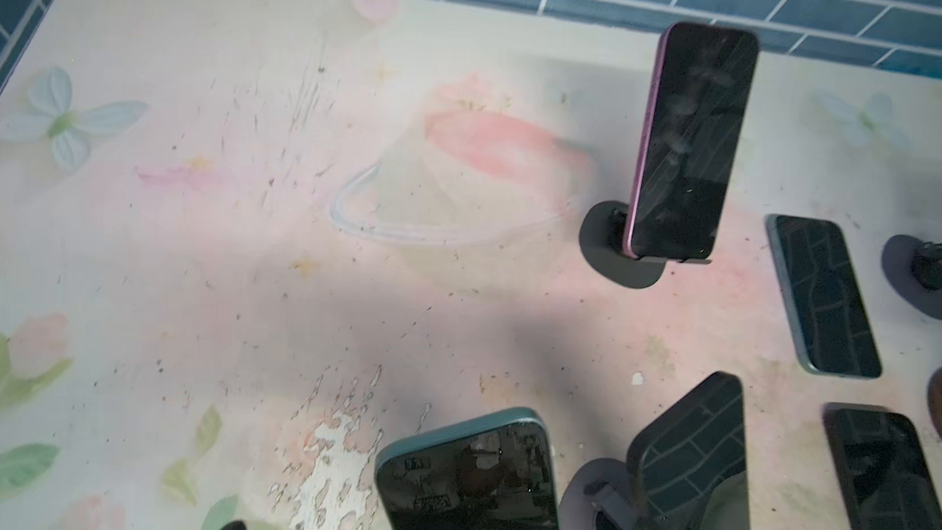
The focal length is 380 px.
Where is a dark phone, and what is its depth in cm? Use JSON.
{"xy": [826, 313], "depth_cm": 34.9}
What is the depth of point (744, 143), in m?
0.421
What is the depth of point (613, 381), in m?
0.315
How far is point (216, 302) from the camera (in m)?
0.305
